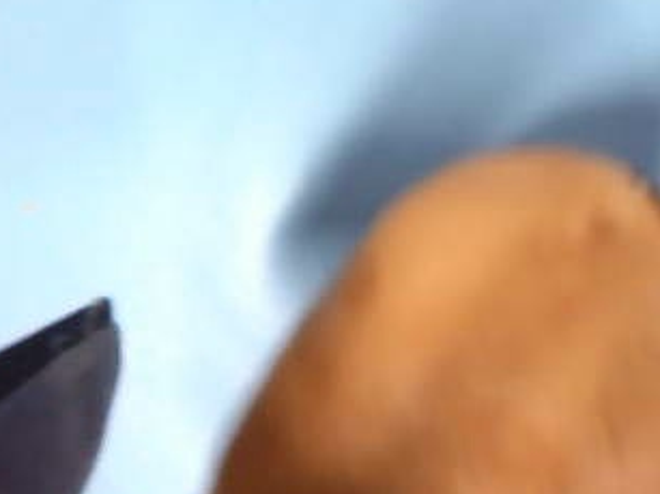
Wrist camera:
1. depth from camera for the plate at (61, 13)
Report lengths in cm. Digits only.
16.8
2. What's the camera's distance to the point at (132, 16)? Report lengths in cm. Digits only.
16.8
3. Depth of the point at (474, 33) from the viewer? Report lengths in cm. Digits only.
15.5
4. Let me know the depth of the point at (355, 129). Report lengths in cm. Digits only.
16.2
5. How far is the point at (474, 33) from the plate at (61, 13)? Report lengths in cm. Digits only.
7.0
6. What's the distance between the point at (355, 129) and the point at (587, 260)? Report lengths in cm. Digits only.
6.2
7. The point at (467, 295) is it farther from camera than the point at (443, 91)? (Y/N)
N
